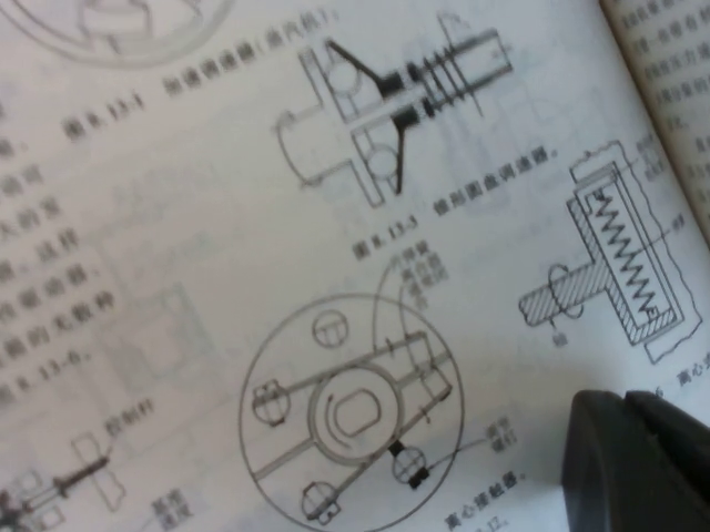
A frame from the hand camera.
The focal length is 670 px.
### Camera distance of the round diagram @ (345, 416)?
4.6 in

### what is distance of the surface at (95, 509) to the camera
4.1 in

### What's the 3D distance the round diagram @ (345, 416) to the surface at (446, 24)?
2.9 in

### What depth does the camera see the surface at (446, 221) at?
4.8 in

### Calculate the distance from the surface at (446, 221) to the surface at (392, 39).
1.3 in

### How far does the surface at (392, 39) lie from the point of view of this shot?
4.7 in

